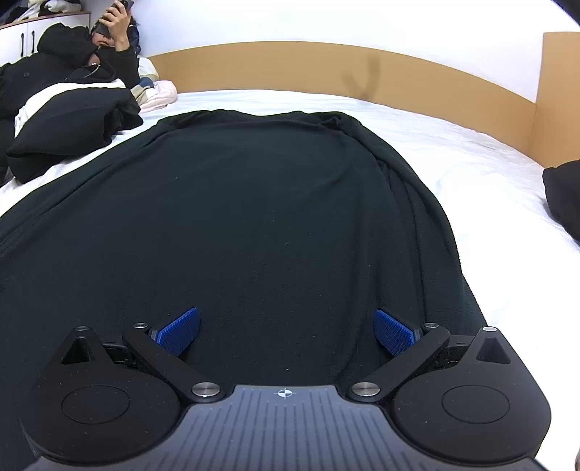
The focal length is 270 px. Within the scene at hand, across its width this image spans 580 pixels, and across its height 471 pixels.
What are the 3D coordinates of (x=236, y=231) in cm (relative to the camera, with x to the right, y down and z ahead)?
(-4.3, -1.6, 19.3)

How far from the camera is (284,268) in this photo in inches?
6.78

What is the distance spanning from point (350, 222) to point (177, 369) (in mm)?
165

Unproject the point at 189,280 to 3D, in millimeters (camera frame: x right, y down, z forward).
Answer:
(-68, 17, 164)

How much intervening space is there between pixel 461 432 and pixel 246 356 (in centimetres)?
10.9

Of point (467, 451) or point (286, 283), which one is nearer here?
point (467, 451)

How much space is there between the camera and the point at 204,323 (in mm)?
143

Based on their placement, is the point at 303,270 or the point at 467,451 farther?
the point at 303,270

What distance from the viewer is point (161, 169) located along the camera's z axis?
25.7 centimetres

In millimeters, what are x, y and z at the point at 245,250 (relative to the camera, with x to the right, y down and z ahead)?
(-33, -2, 181)

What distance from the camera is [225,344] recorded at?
0.134 metres

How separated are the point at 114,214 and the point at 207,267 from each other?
119 millimetres

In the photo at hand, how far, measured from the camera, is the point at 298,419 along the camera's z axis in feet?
0.164

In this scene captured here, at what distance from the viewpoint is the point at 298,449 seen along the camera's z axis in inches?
1.64

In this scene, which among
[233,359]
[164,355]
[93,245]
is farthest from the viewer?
[93,245]

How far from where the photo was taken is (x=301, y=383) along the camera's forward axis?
0.393 feet

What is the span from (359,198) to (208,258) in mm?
131

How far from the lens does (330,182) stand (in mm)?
238

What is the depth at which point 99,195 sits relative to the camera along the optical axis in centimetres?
22.3

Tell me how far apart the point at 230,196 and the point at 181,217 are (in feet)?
0.149

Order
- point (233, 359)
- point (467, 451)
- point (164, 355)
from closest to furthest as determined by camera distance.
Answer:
point (467, 451) < point (164, 355) < point (233, 359)

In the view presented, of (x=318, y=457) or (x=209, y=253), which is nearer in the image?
(x=318, y=457)

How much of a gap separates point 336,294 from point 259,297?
4.5cm
